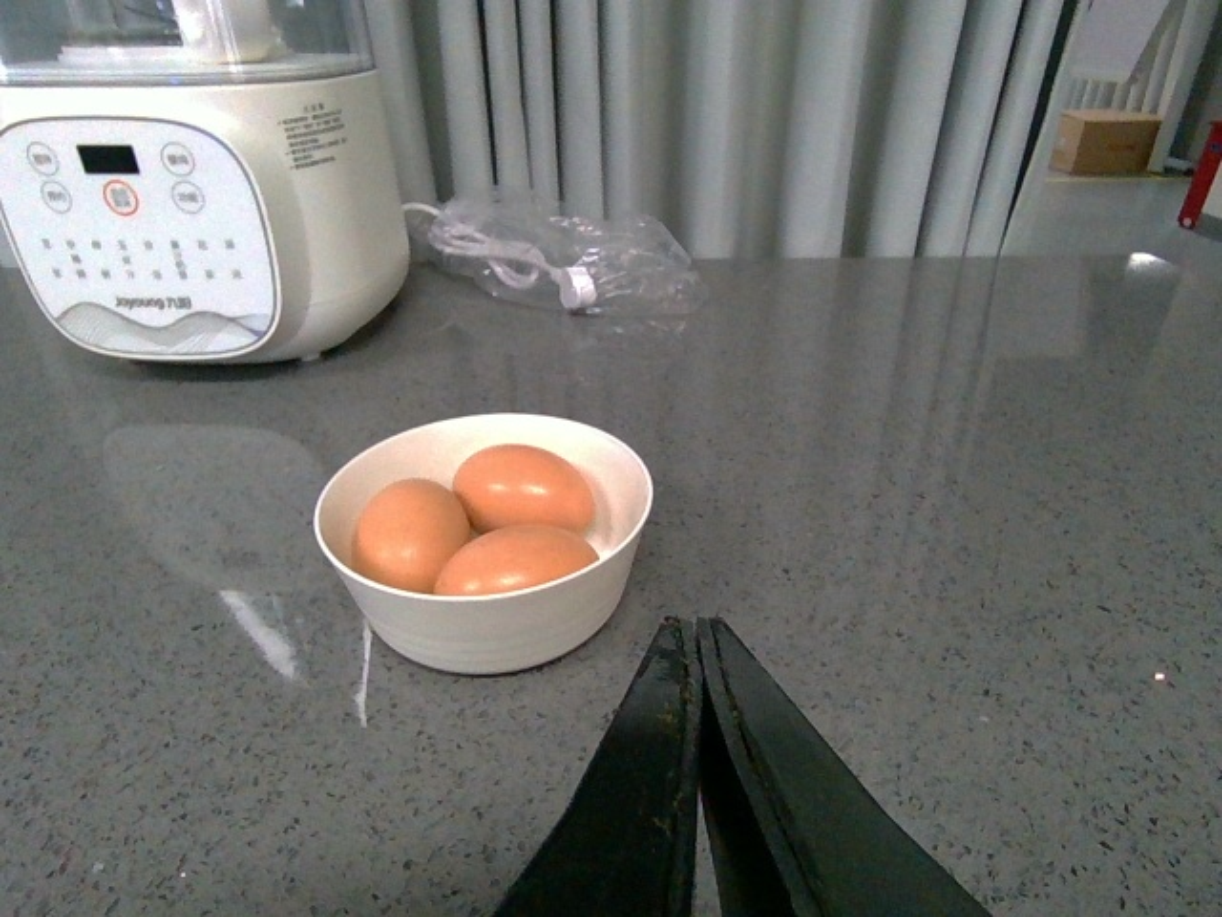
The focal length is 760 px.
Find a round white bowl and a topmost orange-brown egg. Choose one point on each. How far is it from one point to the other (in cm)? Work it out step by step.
Round white bowl: at (510, 631), depth ≈ 23.2 cm
Topmost orange-brown egg: at (510, 486), depth ≈ 28.6 cm
Difference in the image plane ≈ 4.4 cm
Depth difference = 28.6 - 23.2 = 5.4 cm
Total distance = √(difference in the image plane² + depth difference²) = √(4.4² + 5.4²) = 7.0 cm
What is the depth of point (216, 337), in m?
0.432
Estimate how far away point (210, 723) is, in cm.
23.9
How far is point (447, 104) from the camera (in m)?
0.623
